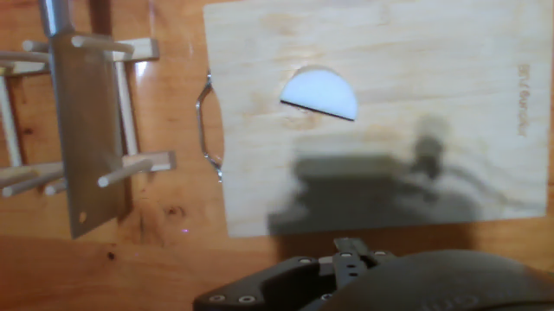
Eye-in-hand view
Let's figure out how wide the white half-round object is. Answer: My estimate is 3.8 centimeters.
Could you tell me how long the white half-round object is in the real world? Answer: That's around 6.4 centimeters.
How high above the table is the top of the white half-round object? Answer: Its top is 4.7 centimeters up.
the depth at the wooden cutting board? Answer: Approximately 39.3 centimeters.
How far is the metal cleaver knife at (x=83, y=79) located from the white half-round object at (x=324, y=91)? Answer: Somewhere around 21.8 centimeters.
